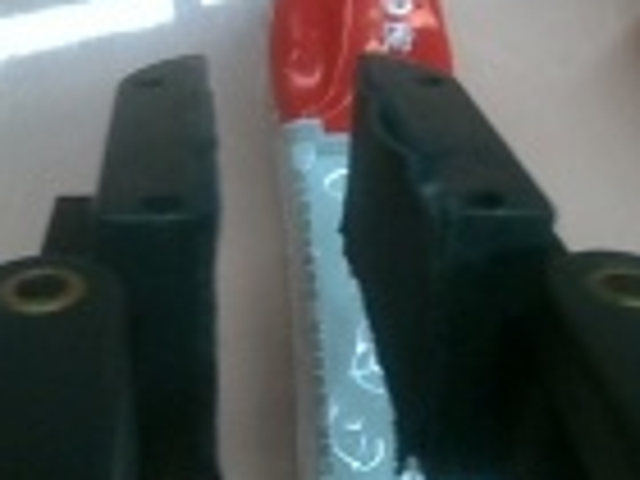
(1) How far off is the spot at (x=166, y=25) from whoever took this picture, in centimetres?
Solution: 14 centimetres.
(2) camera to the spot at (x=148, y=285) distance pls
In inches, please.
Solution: 3 inches.
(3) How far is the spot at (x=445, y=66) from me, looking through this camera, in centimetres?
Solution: 12 centimetres.
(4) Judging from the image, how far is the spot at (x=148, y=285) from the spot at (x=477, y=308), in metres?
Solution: 0.03 metres.
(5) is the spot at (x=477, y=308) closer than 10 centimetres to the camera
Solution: Yes.
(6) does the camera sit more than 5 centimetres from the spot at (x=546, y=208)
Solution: Yes.
